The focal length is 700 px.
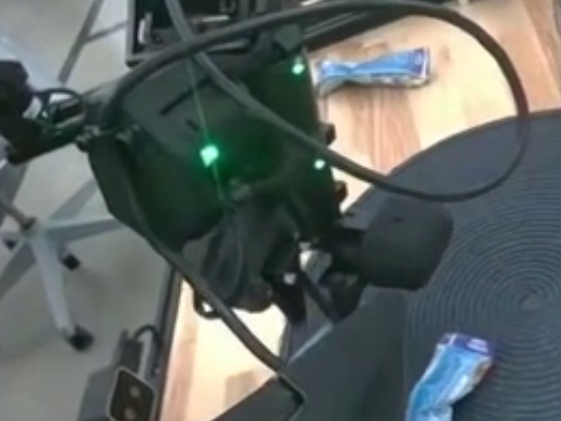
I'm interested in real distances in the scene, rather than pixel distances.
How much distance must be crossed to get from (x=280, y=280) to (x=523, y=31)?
0.43 m

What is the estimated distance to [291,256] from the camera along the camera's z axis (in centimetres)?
37.7

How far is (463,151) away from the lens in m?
0.59

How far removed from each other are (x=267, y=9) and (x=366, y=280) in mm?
165

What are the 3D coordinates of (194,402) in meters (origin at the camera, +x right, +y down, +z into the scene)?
(-0.061, 0.145, 0.552)

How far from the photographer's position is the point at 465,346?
1.502ft

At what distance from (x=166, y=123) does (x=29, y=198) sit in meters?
2.37

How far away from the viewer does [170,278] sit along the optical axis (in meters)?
0.66

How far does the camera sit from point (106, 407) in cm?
51.5

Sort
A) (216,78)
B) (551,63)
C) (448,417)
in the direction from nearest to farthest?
(216,78)
(448,417)
(551,63)

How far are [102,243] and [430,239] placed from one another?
2012 millimetres

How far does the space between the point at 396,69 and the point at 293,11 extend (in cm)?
35.6

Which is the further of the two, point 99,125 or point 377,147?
point 377,147

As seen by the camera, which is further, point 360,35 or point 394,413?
point 360,35

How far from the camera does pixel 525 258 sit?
48.5 centimetres

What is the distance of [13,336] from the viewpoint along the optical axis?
2.22 metres

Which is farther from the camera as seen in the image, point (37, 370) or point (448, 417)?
point (37, 370)

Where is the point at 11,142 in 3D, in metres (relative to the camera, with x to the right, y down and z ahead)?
(-0.320, -0.083, 0.936)

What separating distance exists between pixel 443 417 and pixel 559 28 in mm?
375

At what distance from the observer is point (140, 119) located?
330 millimetres

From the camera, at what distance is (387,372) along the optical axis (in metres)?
0.08

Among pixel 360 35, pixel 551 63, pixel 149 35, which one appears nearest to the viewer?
pixel 149 35

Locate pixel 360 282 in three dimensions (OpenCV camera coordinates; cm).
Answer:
(4.9, 4.3, 42.1)
